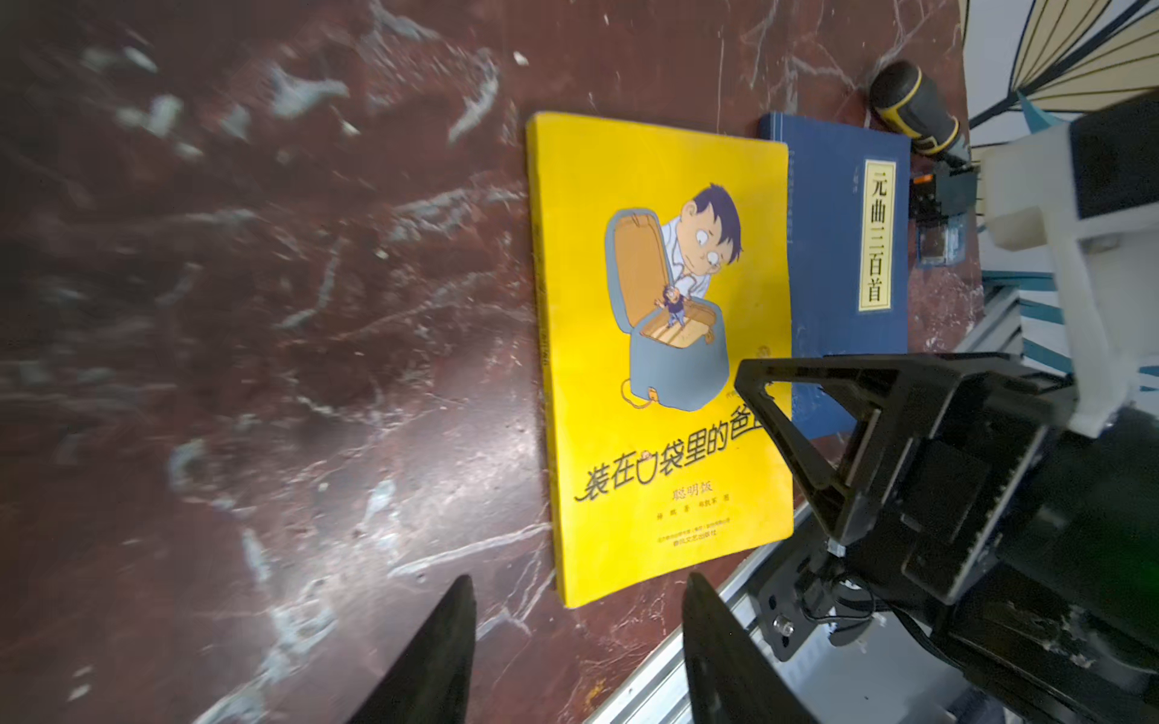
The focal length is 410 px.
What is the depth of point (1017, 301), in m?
0.419
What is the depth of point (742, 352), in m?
0.231
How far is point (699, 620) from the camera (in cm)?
8.1
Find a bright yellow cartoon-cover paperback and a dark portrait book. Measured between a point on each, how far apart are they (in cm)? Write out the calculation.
Bright yellow cartoon-cover paperback: pixel (658, 207), depth ≈ 19.7 cm
Dark portrait book: pixel (847, 161), depth ≈ 25.8 cm
Offset in the image plane ≈ 14.1 cm
Depth offset = 25.8 − 19.7 = 6.1 cm
Distance = √(offset in the image plane² + depth offset²) = √(14.1² + 6.1²) = 15.4 cm
